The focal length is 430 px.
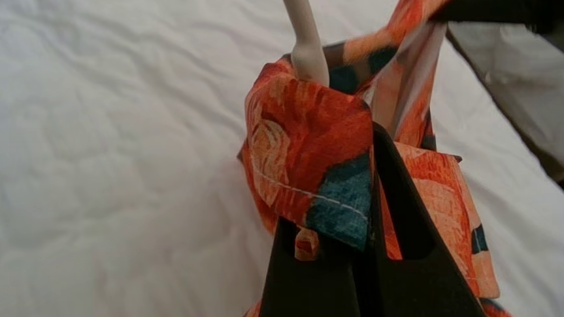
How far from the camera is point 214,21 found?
0.571 metres

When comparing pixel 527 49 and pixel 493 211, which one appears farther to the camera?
pixel 527 49

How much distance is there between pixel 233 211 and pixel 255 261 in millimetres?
59

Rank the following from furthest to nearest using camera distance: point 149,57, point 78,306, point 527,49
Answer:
point 527,49
point 149,57
point 78,306

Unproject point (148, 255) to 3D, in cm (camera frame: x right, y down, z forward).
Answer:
(-13.0, 9.5, 42.6)

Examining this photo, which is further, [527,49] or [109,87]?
[527,49]

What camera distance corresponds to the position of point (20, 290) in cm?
38.2

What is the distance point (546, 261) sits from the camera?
0.548m

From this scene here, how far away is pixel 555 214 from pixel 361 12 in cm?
41.5

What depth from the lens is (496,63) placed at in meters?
1.000

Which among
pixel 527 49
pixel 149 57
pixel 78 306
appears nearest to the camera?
pixel 78 306

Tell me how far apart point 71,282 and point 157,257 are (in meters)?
0.077

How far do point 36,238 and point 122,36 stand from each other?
256mm

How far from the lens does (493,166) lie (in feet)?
1.957

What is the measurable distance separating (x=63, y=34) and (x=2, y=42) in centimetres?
6.2

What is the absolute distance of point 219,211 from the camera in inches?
18.15

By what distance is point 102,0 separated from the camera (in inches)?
21.34

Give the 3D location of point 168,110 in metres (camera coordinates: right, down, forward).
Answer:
(-0.128, -0.056, 0.495)

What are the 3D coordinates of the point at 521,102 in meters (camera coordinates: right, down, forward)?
(0.592, -0.140, 1.012)

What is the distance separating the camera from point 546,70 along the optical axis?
923 mm

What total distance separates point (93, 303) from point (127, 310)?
0.030 meters

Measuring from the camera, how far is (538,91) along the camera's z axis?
96.6 cm
